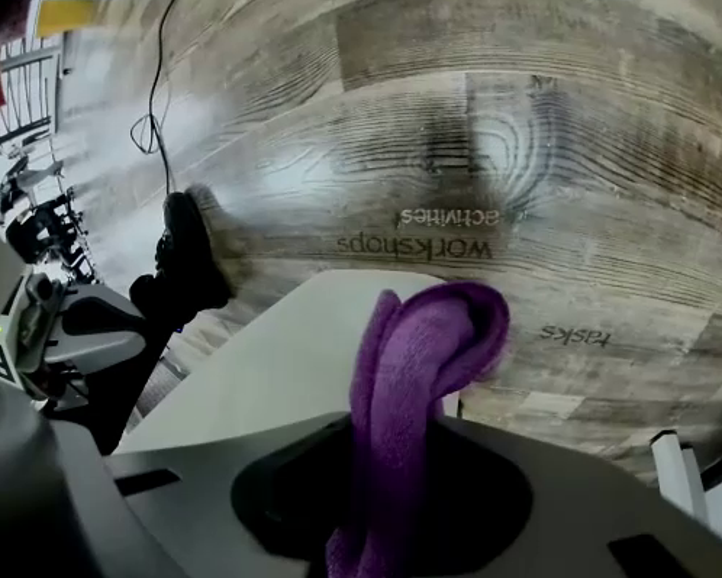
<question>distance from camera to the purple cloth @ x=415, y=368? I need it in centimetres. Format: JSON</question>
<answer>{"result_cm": 8.5}</answer>
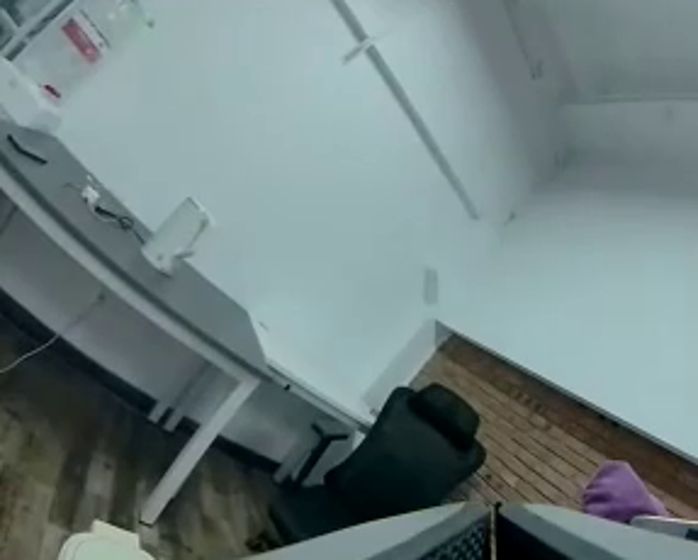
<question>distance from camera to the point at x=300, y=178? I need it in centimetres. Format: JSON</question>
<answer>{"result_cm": 191.2}</answer>
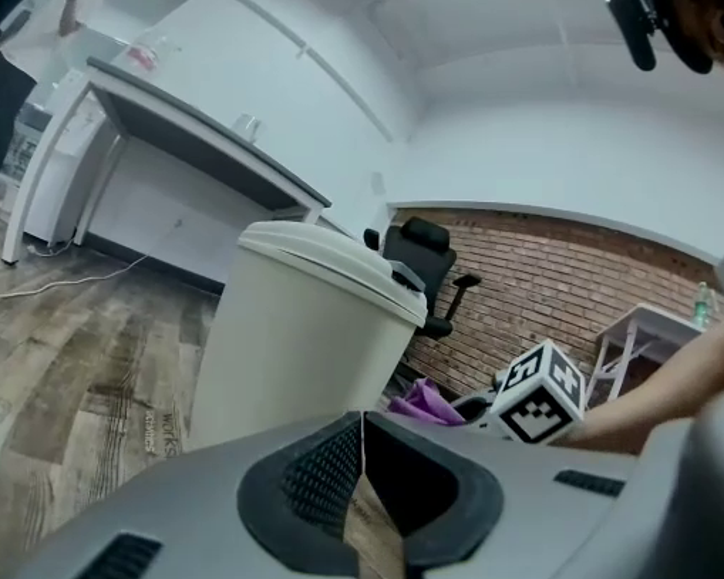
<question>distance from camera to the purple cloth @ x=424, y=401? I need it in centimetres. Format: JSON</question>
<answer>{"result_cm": 26.2}</answer>
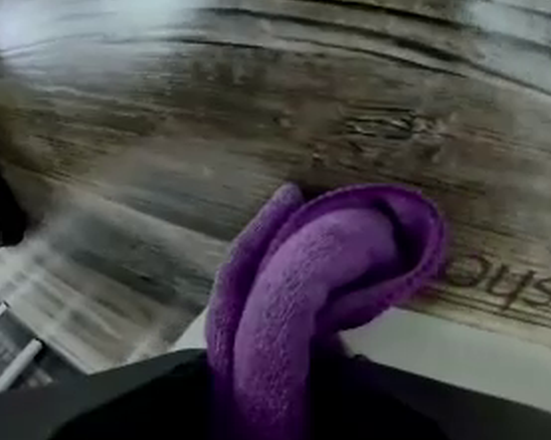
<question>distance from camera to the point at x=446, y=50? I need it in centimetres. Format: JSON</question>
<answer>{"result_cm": 7.3}</answer>
